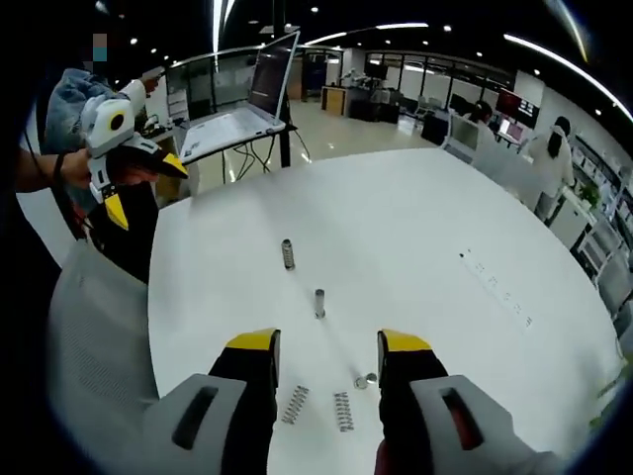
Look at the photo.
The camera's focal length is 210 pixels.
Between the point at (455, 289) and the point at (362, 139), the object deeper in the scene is the point at (362, 139).
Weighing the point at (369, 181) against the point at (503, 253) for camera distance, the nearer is the point at (503, 253).
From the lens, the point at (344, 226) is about 0.41 meters away.
